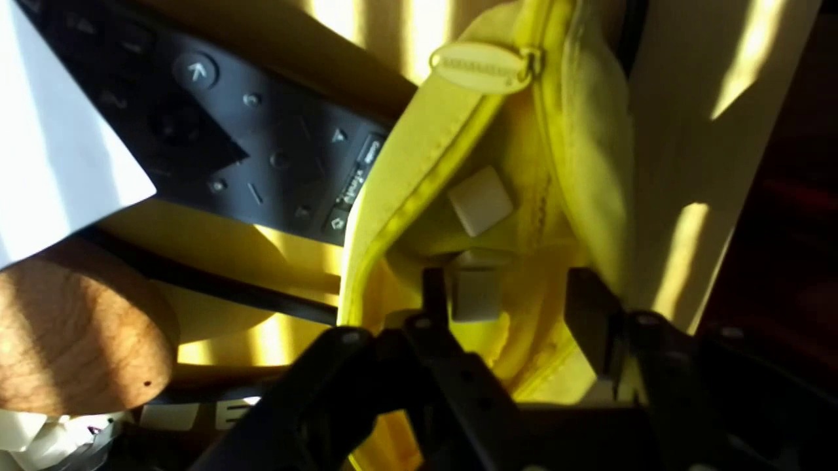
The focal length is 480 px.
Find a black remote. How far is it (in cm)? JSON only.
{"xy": [257, 154], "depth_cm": 13.2}
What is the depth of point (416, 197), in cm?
13.0
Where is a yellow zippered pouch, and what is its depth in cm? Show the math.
Position in the image: (519, 106)
Edges: (384, 143), (632, 227)
Apparent size = √((632 − 384)² + (227 − 143)²) = 262 px
Actual size ≈ 7.8 cm
Distance from the camera = focal length × actual size / apparent size = 480 × 7.8 / 262 = 14.3 cm
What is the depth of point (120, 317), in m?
0.14
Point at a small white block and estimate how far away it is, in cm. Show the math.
Position in the image: (478, 197)
Edges: (457, 216), (504, 187)
Apparent size = √((504 − 457)² + (216 − 187)²) = 55 px
Actual size ≈ 1.8 cm
Distance from the camera = focal length × actual size / apparent size = 480 × 1.8 / 55 = 15.7 cm
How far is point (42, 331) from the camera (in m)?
0.13
